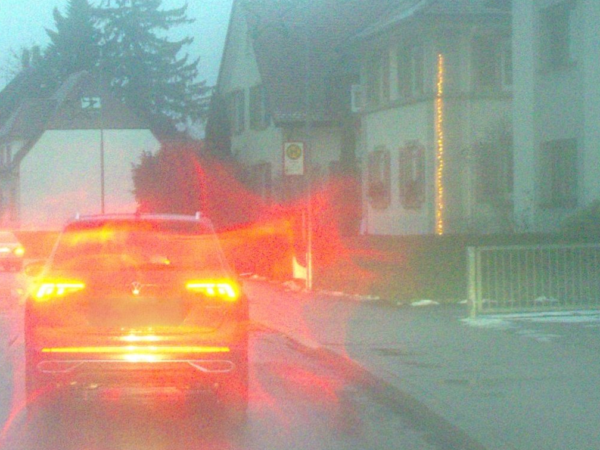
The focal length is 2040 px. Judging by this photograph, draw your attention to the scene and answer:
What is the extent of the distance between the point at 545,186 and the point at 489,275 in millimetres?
9943

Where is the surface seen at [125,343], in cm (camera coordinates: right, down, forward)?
(-132, 89, 1544)

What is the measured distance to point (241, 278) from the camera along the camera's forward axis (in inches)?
613

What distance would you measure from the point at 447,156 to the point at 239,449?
3723 cm

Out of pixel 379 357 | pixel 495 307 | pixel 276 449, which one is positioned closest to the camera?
pixel 276 449

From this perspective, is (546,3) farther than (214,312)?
Yes

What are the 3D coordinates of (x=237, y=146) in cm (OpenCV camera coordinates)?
(-230, -287, 7511)

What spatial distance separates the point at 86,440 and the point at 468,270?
1986cm

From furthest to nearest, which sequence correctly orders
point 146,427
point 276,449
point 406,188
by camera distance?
point 406,188, point 146,427, point 276,449

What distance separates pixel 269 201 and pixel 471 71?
58.5 feet

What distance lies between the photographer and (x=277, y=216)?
2700 inches

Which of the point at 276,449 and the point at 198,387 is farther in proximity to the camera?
the point at 198,387

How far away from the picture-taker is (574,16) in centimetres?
4366

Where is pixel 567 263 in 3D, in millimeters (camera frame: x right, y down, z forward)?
(4596, 658, 35125)

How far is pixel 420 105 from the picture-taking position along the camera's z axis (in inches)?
2176

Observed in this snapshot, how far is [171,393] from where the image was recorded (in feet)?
50.6

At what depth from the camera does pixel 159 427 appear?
15345 mm

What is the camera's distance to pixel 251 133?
75.0m

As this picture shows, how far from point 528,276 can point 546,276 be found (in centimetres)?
31

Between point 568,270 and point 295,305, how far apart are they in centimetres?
2015

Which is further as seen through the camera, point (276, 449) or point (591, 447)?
point (276, 449)

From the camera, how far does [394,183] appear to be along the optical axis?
5807 cm

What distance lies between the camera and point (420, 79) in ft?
180
